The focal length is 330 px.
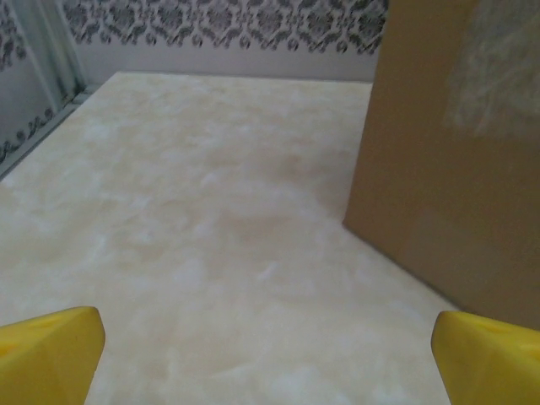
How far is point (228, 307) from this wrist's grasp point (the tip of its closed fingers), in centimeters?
10.4

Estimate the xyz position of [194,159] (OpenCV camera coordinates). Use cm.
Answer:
(-6.3, -4.1, 29.9)

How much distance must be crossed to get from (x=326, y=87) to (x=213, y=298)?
1.052 feet

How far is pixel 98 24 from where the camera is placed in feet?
1.349

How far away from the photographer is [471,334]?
0.078m

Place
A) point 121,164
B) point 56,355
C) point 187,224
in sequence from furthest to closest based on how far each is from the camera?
point 121,164 > point 187,224 > point 56,355

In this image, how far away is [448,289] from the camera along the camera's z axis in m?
0.191

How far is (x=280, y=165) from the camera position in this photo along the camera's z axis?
0.964 feet

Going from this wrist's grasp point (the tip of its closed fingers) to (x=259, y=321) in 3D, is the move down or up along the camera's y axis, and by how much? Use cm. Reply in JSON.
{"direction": "down", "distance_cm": 3.1}

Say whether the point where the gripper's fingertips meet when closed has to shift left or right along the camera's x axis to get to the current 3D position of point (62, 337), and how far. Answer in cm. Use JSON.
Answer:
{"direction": "left", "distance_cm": 4.8}

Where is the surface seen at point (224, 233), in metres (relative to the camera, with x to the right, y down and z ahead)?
(-0.028, 0.020, 0.235)

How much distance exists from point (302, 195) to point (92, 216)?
160mm

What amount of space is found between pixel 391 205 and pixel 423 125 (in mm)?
54

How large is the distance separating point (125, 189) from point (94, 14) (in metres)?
0.278

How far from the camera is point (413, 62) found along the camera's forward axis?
14.9 centimetres

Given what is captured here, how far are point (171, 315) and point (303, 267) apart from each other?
8.5 cm

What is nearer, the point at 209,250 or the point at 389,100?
the point at 389,100

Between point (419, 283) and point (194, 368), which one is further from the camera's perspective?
point (419, 283)

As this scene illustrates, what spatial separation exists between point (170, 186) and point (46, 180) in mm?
105

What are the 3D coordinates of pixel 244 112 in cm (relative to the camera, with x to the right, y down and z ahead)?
(-2.2, -10.2, 36.6)

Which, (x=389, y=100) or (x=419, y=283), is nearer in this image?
(x=389, y=100)

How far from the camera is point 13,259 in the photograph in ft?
0.705

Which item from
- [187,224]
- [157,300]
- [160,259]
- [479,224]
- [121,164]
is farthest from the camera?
[121,164]

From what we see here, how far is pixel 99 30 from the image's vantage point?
1.366ft

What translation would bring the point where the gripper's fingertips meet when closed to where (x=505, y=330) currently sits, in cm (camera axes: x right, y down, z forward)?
(5.6, -0.5, -1.7)

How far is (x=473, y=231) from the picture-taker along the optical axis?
16.2 centimetres

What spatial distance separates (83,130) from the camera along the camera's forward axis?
0.336m
